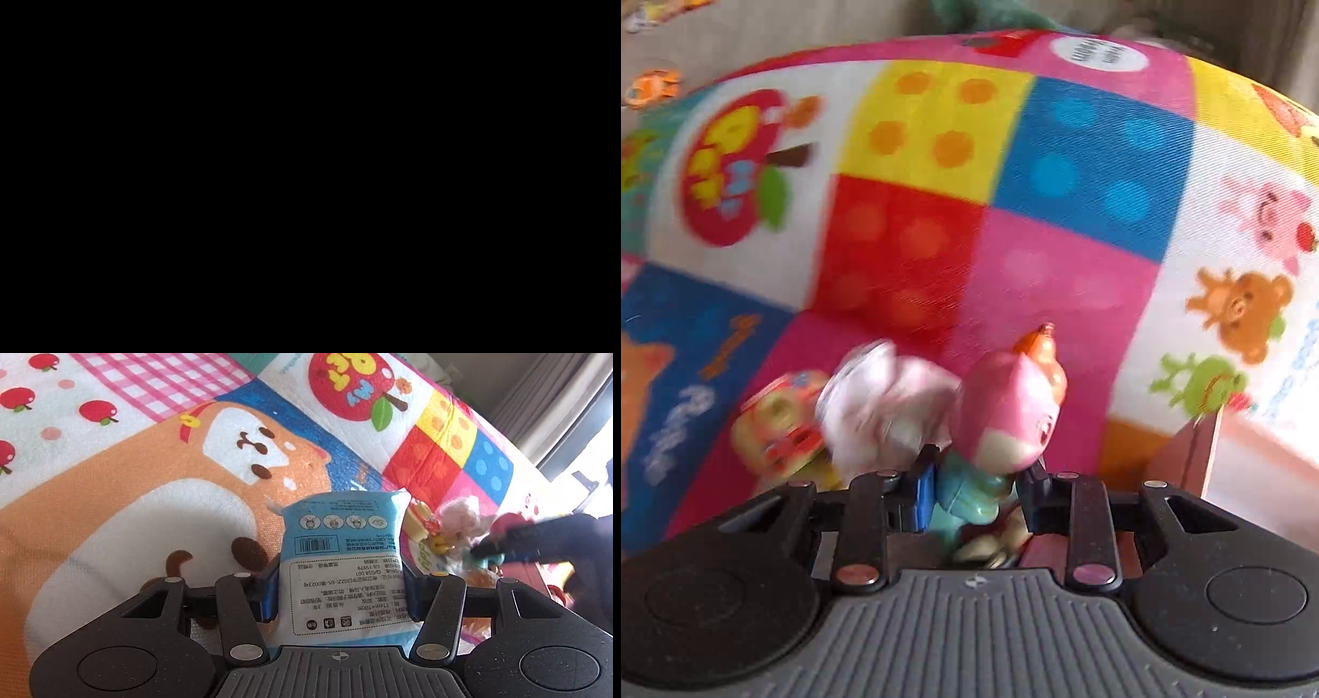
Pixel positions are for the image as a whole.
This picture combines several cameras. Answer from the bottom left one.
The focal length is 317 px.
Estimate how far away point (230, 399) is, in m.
0.290
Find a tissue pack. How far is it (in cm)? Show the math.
Pixel: (344, 568)
Edges: (279, 566), (402, 572)
Apparent size = sqrt((402 - 279)**2 + (572 - 566)**2) = 123 px
Actual size ~ 4.5 cm
Depth = focal length * actual size / apparent size = 317 * 4.5 / 123 = 11.6 cm
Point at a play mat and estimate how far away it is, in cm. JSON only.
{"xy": [169, 374], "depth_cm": 25.5}
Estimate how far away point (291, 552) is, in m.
0.114
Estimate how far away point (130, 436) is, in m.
0.166
